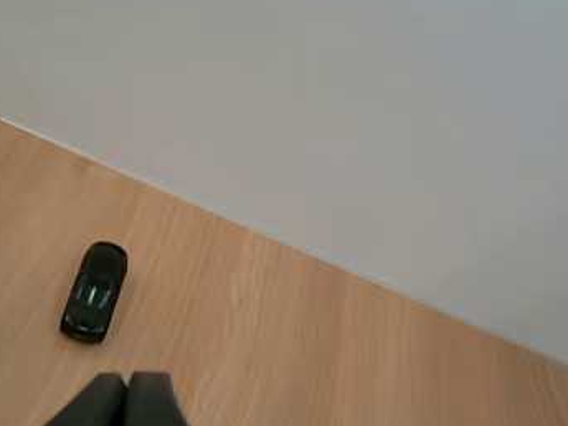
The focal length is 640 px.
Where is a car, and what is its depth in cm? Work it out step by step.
Pixel: (96, 291)
Edges: (73, 284), (117, 299)
Size in pixels = sqrt((117 - 73)^2 + (299 - 284)^2) = 46 px
Real size: about 2.7 cm
Depth = focal length * real size / size in pixels = 640 * 2.7 / 46 = 37.6 cm
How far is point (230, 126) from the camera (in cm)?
43.1
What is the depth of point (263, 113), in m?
0.42
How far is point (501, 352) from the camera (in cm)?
48.0
